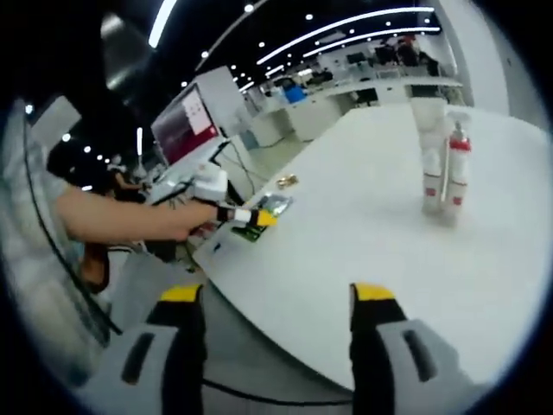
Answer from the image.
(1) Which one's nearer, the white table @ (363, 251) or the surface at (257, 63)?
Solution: the white table @ (363, 251)
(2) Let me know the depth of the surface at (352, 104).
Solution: about 2.67 m
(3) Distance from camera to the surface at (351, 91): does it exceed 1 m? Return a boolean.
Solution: true
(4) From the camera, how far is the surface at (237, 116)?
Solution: about 3.87 m
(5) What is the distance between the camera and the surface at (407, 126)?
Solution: about 0.49 m
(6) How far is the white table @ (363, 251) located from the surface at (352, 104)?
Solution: about 3.31 m
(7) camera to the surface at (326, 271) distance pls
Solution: about 0.25 m
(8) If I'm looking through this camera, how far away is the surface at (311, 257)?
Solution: about 0.29 m
